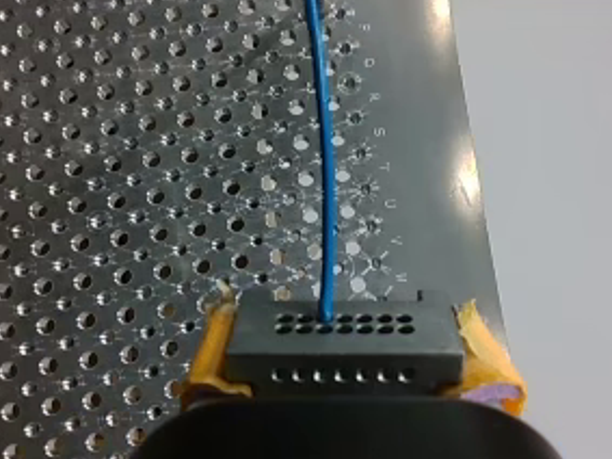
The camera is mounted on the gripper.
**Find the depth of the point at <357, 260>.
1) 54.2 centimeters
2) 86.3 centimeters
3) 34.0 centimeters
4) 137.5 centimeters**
3) 34.0 centimeters

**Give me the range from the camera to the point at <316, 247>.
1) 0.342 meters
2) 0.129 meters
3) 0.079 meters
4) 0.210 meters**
1) 0.342 meters

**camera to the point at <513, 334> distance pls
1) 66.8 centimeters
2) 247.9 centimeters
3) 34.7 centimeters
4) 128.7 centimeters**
3) 34.7 centimeters

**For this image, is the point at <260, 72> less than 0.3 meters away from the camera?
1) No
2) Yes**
1) No

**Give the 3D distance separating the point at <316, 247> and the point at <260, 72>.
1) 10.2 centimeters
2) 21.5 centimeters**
1) 10.2 centimeters

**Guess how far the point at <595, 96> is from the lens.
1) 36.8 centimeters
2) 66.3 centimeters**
1) 36.8 centimeters

